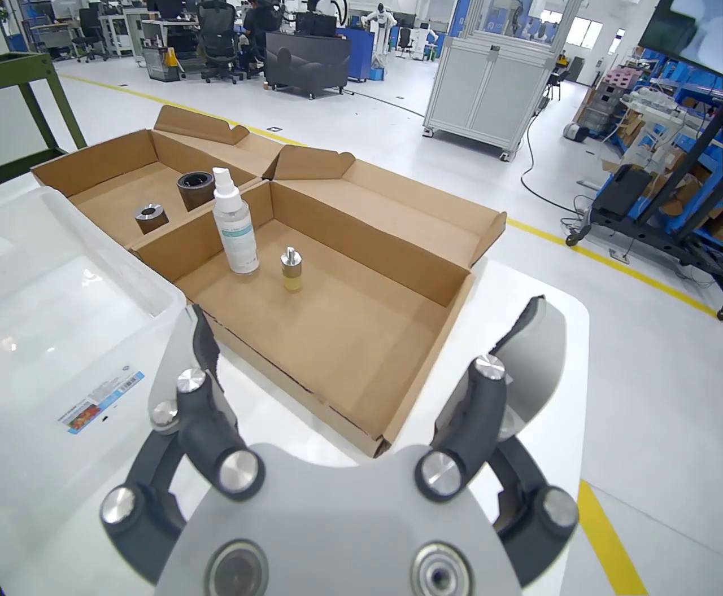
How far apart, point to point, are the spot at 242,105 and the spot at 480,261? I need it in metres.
3.53m.

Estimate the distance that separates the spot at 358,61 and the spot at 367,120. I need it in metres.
2.08m.

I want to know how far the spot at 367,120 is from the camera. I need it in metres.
3.06m.

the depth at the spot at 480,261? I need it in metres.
0.45m.

